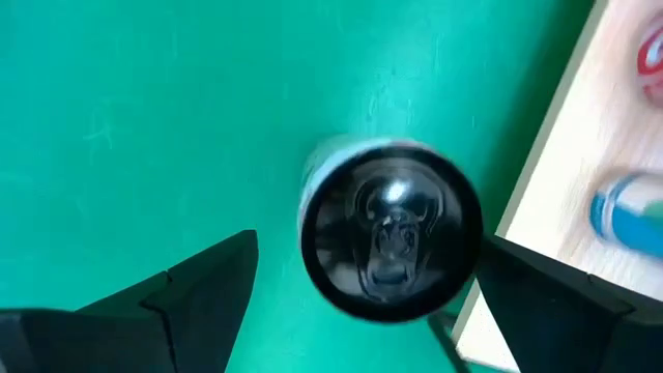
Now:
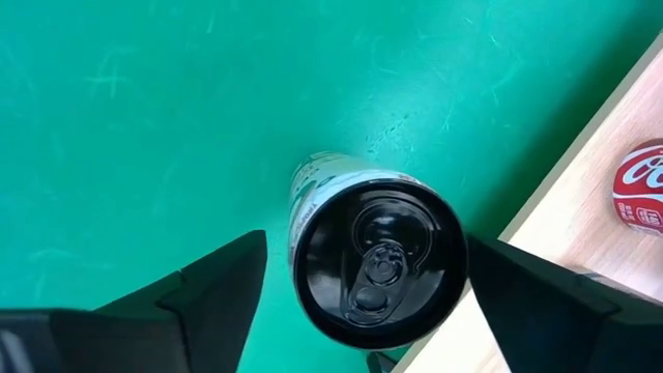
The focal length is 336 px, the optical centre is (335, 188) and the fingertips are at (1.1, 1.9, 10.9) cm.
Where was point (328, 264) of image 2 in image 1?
[337, 245]
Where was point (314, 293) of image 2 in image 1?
[330, 275]
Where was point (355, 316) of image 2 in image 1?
[376, 292]
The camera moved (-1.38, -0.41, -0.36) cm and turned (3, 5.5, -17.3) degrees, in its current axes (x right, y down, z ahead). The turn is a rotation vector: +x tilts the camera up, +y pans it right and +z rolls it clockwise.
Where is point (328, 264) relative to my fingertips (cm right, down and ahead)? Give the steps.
Same point in image 1: (337, 245)
Lens distortion: small
With the camera's turn undone = (337, 245) rotated by (-3, -5.5, 17.3) degrees = (285, 257)
Parallax in x = 285 - 328 = -43 px
Pixels from centre = 285 - 335 = -50 px
Depth = (focal length × move right - pixels from centre × move ahead) / parallax = (336 × (-1.38) - (-50) × (-0.36)) / (-43) = (-463.68 - 18) / (-43) = -481.68 / (-43) = 11.2 cm
Right of the camera = (x - centre x) × depth / focal length = (328 - 335) × 11.2 / 336 = -0.2 cm
Down from the camera = (y - centre y) × depth / focal length = (264 - 188) × 11.2 / 336 = 2.5 cm
From the fingertips = (right, down, depth) - fingertips = (-0.2, 2.5, 11.2) - (1.1, 1.9, 10.9) = (-1.3, 0.6, 0.3) cm
Between the fingers? yes
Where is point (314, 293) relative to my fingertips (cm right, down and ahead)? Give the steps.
Same point in image 1: (330, 275)
Lens distortion: small
With the camera's turn undone = (330, 275) rotated by (-3, -5.5, 17.3) degrees = (269, 284)
Parallax in x = 269 - 314 = -45 px
Pixels from centre = 269 - 335 = -66 px
Depth = (focal length × move right - pixels from centre × move ahead) / parallax = (336 × (-1.38) - (-66) × (-0.36)) / (-45) = (-463.68 - 23.76) / (-45) = -487.44 / (-45) = 10.8 cm
Right of the camera = (x - centre x) × depth / focal length = (314 - 335) × 10.8 / 336 = -0.7 cm
Down from the camera = (y - centre y) × depth / focal length = (293 - 188) × 10.8 / 336 = 3.4 cm
From the fingertips = (right, down, depth) - fingertips = (-0.7, 3.4, 10.8) - (1.1, 1.9, 10.9) = (-1.8, 1.5, -0.1) cm
Between the fingers? maybe
